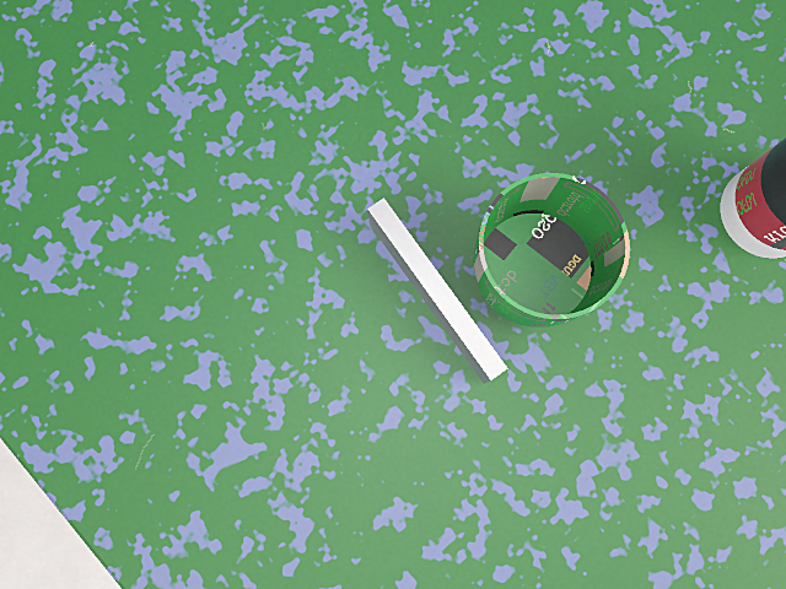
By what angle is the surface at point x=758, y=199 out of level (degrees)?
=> 90°
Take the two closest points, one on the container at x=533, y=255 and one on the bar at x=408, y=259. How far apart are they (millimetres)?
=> 11 mm
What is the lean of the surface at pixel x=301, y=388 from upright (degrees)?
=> 90°
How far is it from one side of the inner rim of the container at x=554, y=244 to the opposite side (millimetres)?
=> 55 mm
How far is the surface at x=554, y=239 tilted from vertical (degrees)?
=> 90°
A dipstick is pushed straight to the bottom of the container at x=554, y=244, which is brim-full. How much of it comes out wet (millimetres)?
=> 41 mm
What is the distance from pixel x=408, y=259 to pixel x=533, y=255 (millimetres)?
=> 60 mm
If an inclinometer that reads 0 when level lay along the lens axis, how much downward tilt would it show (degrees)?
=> 80°
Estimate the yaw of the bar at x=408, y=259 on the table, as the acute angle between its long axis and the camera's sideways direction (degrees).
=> 55°
